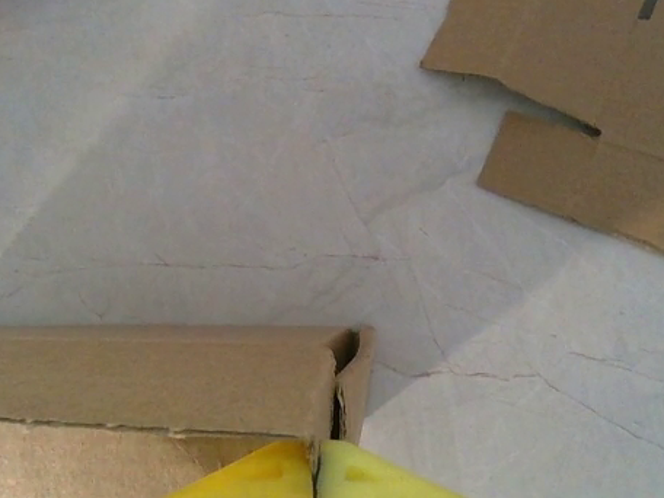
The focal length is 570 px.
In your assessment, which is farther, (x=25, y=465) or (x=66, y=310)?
(x=66, y=310)

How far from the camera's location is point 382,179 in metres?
0.256

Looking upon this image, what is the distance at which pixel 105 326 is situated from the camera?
0.260 meters

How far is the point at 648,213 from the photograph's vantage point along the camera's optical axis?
23.8 centimetres

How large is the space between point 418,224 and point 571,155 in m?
0.069

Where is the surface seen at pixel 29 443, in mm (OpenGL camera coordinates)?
(-55, -35, -100)

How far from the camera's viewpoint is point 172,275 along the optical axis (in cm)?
26.0

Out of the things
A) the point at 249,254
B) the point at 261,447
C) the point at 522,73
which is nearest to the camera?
the point at 261,447

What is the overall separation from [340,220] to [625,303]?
0.123 meters

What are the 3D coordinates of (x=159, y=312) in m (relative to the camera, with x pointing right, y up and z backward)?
(-0.079, -0.029, -0.259)

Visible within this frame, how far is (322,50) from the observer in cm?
26.6

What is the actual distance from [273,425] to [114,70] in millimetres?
242

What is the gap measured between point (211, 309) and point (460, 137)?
5.29 inches

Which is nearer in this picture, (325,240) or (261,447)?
(261,447)

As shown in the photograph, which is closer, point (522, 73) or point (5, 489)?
point (5, 489)

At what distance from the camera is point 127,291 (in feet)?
0.857

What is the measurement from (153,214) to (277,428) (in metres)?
0.201

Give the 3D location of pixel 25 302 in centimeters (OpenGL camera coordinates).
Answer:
(-14.7, -2.5, -26.5)

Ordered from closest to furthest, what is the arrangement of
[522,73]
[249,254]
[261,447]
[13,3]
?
[261,447]
[522,73]
[249,254]
[13,3]

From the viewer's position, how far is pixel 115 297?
0.261m

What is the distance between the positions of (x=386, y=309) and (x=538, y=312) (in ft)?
0.206

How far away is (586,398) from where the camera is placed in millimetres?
237

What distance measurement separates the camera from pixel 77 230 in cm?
26.7
